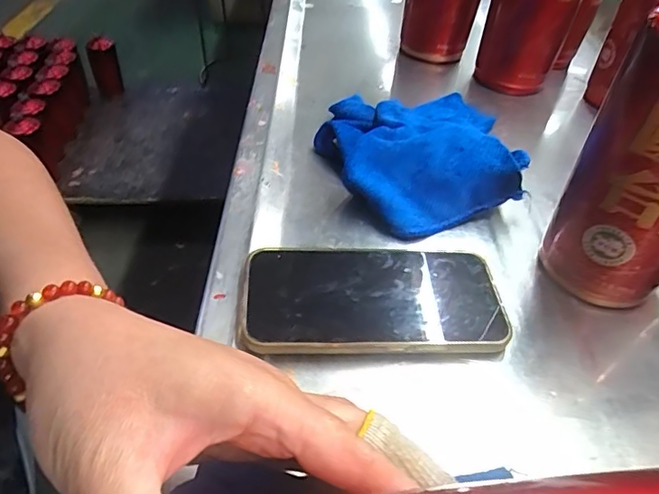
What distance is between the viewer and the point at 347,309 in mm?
310

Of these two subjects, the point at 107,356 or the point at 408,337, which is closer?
the point at 107,356

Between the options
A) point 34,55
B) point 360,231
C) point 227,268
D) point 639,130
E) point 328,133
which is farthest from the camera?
point 34,55

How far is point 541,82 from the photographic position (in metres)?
0.539

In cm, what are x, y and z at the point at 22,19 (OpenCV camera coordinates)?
(-121.0, -89.5, 199.2)

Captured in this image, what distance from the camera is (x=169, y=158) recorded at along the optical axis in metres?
1.454

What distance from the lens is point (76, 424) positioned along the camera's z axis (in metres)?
0.152

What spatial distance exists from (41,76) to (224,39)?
2.987 ft

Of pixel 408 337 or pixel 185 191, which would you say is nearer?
pixel 408 337

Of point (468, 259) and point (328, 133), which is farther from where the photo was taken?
point (328, 133)

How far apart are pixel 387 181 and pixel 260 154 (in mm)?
114

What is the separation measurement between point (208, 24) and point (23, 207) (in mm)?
2022

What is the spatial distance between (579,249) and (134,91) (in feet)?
5.130

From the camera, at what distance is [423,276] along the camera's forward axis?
333mm

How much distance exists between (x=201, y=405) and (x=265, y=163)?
0.283 m

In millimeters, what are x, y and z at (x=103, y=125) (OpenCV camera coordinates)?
(-637, -343, 1432)

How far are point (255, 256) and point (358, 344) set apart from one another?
3.63 inches

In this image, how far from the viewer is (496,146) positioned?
1.261ft

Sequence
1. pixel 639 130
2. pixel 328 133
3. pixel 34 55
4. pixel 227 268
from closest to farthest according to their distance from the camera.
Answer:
1. pixel 639 130
2. pixel 227 268
3. pixel 328 133
4. pixel 34 55

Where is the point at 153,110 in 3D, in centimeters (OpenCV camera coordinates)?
(-52.2, -40.3, 150.5)

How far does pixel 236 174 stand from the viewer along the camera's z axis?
409 mm

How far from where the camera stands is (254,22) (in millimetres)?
1870

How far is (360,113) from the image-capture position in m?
0.448
